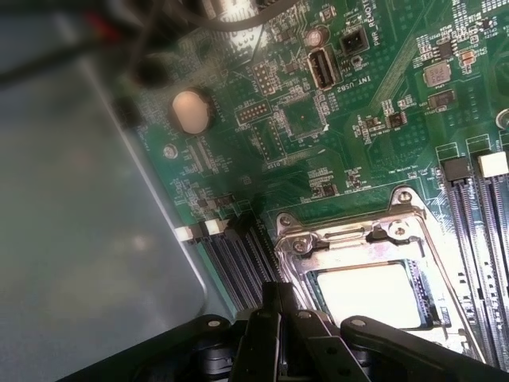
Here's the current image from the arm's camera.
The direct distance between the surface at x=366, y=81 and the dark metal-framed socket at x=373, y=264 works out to 8.1cm.
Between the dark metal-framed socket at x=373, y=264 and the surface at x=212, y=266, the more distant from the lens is the surface at x=212, y=266.
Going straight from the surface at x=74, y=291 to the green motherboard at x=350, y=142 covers 12.9cm.
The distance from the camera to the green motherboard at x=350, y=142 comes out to 13.2cm.
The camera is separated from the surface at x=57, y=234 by 12.5cm.
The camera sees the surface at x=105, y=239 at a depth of 14.4cm.
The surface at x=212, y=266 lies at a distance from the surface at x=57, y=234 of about 9.1cm.
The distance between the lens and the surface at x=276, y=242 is 16.4cm.
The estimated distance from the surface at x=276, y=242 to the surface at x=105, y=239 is 8.3cm.
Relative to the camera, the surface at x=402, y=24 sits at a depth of 10.8cm.
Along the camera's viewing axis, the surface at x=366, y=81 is 12.0cm out.
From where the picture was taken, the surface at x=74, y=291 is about 12.6cm away.
